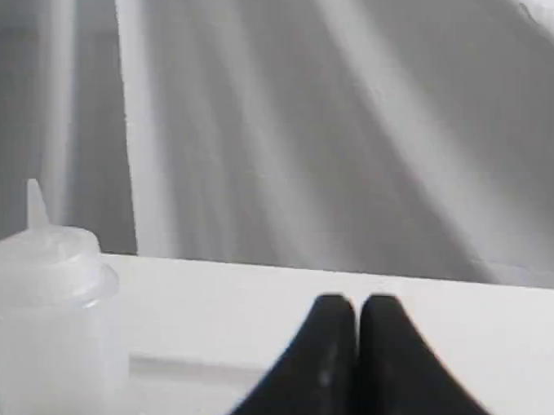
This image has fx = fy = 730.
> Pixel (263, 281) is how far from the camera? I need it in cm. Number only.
69.8
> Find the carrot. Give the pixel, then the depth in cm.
not in frame
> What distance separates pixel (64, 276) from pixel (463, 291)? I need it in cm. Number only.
40.8
